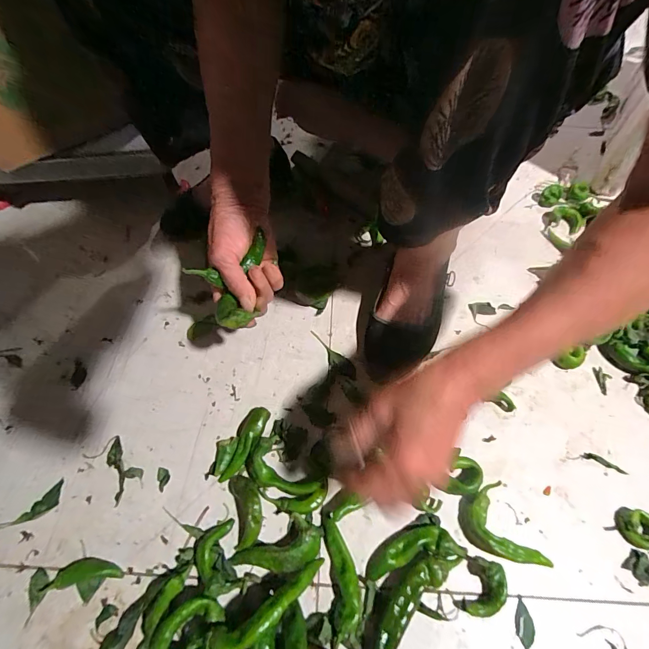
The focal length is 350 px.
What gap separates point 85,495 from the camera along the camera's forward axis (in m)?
0.39

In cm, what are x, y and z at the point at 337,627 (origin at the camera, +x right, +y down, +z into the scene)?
(1.2, 27.0, 31.4)

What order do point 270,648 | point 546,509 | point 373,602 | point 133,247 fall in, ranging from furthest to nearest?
point 133,247
point 546,509
point 373,602
point 270,648

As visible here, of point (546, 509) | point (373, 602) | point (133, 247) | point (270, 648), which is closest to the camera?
point (270, 648)

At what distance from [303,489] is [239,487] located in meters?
0.07

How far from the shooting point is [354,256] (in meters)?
0.56

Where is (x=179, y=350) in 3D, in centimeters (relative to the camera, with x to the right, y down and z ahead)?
(-19.4, 3.5, 47.0)

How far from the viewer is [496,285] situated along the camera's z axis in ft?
1.74

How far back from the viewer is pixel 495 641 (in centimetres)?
32.6

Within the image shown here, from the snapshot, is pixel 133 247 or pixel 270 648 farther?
pixel 133 247

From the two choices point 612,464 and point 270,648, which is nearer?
point 270,648

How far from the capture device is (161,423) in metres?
0.42

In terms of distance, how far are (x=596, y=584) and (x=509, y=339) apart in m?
0.29

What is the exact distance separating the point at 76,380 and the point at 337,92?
50.6cm

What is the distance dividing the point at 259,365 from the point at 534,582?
37.0 cm

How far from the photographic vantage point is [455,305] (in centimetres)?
50.7

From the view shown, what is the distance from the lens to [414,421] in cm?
25.2

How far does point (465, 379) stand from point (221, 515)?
0.29m

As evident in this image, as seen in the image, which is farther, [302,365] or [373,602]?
[302,365]

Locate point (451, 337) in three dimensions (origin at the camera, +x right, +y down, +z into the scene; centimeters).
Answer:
(17.5, 1.8, 48.6)

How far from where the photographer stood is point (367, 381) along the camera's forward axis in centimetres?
44.1

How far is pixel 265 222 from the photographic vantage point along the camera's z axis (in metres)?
0.38

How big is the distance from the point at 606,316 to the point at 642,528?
26.9 cm
